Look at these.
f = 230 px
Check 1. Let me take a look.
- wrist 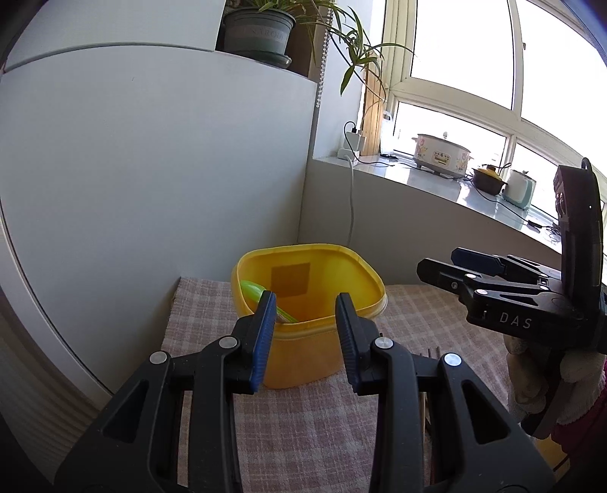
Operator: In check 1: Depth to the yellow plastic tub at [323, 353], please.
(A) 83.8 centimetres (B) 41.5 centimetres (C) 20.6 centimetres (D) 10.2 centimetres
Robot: (C)
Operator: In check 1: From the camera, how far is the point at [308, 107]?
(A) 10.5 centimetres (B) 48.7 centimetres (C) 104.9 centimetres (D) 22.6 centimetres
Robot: (B)
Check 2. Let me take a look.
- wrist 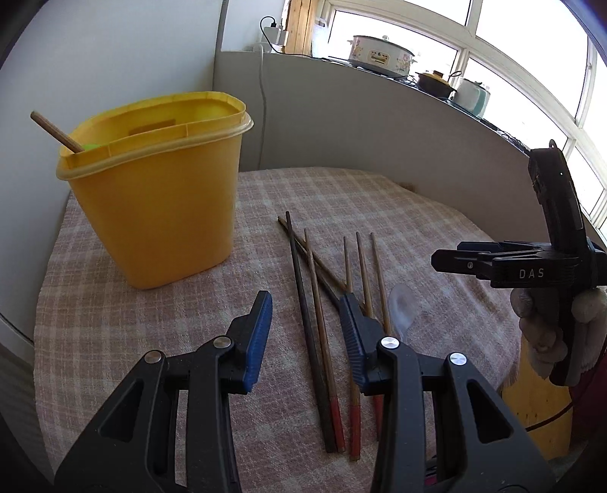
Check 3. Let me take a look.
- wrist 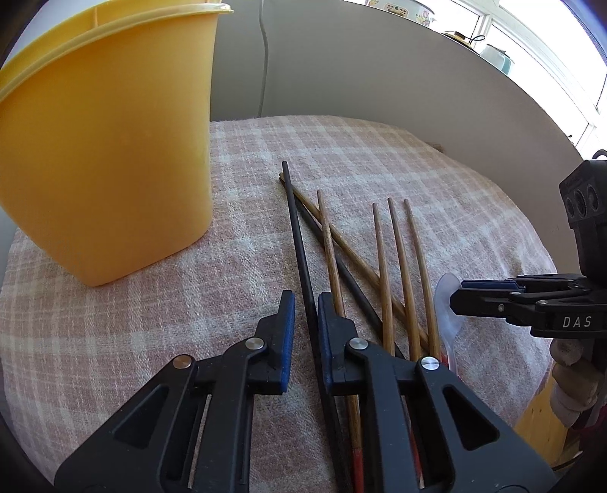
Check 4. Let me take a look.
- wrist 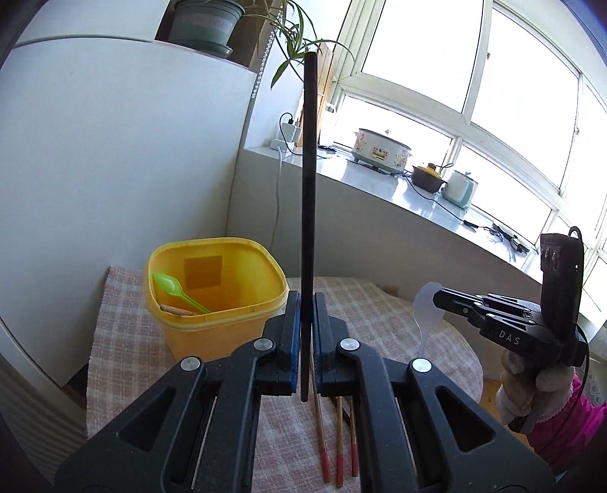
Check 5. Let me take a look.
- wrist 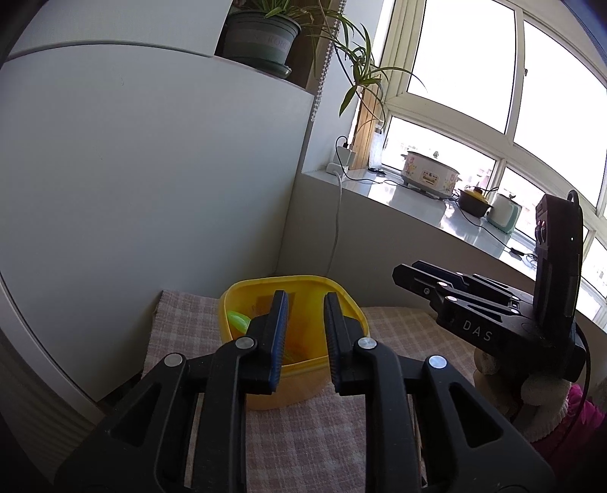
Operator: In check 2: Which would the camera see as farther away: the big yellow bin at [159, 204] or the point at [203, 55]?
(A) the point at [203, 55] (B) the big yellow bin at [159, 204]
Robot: (A)
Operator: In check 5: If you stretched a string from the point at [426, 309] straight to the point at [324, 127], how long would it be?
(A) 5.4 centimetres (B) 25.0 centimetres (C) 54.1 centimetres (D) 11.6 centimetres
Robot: (C)
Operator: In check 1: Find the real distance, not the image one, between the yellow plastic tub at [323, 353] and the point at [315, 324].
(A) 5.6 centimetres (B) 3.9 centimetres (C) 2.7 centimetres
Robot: (A)
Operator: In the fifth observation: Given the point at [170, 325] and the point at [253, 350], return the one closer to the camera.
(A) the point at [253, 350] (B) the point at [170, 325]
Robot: (A)
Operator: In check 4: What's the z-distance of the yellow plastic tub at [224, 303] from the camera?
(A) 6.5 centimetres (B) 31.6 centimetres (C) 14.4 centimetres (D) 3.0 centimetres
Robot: (B)
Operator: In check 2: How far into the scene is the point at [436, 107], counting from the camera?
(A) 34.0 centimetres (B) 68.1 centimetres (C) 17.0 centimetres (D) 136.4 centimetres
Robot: (A)
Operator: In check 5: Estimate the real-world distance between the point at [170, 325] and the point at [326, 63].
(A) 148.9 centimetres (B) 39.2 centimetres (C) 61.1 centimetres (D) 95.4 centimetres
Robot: (C)
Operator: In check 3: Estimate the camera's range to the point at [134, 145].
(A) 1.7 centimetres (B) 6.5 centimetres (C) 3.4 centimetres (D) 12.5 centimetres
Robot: (B)
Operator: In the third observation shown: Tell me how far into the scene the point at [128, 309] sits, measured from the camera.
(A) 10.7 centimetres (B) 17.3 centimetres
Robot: (A)
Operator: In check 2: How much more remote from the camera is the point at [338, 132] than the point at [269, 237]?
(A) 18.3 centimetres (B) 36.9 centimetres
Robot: (A)
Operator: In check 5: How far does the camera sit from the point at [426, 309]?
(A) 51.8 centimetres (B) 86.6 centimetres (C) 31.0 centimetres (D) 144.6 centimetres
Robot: (A)
